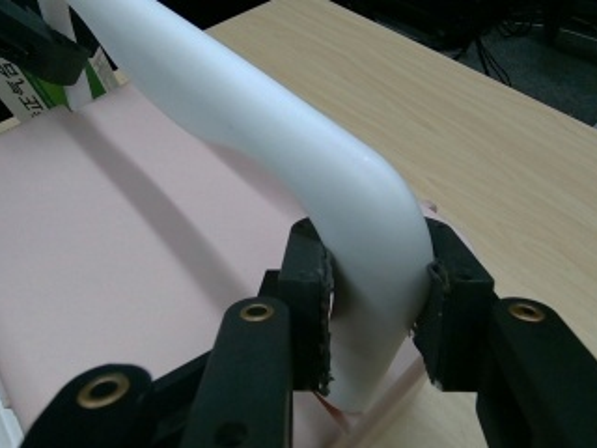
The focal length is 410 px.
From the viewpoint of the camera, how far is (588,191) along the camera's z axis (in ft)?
1.094

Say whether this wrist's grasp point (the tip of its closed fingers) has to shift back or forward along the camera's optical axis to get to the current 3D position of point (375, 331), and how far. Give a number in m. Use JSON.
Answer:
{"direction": "back", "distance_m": 0.017}

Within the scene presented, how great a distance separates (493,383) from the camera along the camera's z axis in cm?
7.0

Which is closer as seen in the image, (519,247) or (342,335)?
(342,335)

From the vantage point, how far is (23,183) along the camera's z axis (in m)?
0.221

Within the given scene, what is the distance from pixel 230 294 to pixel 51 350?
70mm

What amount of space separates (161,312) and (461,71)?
0.427 metres

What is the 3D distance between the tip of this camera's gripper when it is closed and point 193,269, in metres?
0.097

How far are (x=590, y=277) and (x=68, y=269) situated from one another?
0.337 meters

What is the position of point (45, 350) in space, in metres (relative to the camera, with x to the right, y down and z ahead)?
(-0.097, 0.049, 0.165)

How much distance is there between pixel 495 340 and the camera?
0.218ft

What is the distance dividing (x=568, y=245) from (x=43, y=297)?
34.6cm

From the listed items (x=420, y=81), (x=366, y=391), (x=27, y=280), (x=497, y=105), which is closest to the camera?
(x=366, y=391)

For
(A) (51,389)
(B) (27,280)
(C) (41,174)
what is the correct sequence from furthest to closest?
(C) (41,174)
(B) (27,280)
(A) (51,389)

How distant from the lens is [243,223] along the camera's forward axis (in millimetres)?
195

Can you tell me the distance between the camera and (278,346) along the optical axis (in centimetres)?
6.3

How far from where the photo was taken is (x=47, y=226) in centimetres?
20.3

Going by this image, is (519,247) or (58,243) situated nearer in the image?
(58,243)

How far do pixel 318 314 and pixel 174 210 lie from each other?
14.3 cm

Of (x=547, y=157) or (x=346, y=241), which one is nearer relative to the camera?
(x=346, y=241)

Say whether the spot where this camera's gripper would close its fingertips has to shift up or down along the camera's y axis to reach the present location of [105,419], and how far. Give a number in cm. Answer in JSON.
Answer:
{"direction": "down", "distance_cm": 1.9}

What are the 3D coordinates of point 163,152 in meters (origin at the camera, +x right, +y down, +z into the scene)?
(-0.073, -0.039, 0.226)

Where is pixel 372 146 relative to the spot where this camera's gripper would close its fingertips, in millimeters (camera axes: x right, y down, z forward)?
(54, -82, 279)

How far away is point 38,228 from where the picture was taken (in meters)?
0.203

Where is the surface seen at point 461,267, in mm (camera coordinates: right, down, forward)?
(32, 9, 77)

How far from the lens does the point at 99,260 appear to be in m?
0.190

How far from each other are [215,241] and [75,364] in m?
0.071
